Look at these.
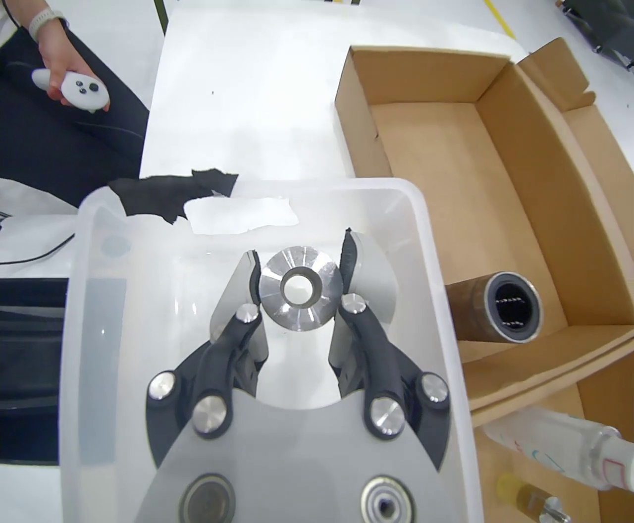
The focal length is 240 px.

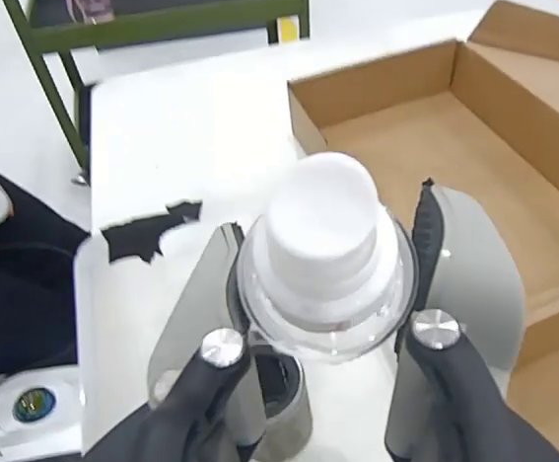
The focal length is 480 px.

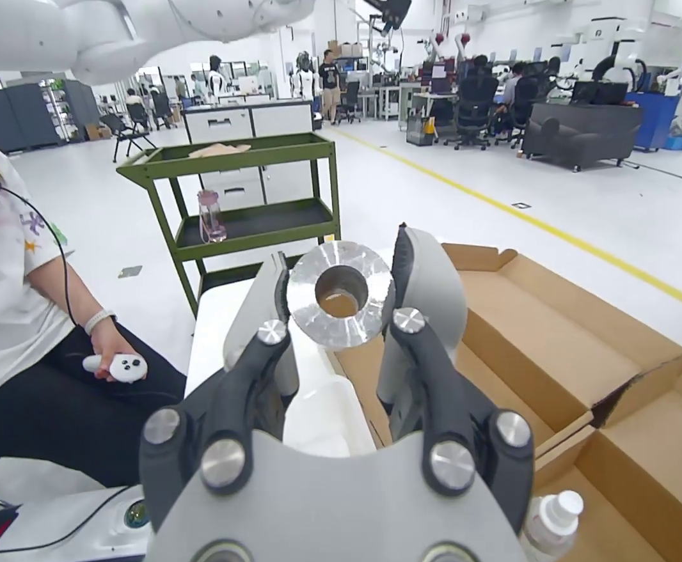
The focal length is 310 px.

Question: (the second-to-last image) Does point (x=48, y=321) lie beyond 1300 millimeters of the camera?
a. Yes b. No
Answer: b.

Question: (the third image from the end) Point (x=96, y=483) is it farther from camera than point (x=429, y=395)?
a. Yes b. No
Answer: a.

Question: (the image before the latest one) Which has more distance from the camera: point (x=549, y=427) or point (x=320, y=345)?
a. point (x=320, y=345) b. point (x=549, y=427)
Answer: b.

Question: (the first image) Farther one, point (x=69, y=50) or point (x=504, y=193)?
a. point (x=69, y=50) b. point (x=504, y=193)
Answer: a.

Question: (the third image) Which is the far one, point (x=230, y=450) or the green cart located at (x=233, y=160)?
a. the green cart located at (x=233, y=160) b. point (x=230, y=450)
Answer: a.

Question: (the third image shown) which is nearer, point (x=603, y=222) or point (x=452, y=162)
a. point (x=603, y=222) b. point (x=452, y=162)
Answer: a.

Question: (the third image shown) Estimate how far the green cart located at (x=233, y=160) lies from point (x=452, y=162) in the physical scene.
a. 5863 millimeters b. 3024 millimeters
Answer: b.

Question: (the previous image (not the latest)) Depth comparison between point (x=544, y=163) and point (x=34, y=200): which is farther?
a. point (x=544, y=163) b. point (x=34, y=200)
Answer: b.

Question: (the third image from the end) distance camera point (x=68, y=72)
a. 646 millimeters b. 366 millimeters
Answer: b.

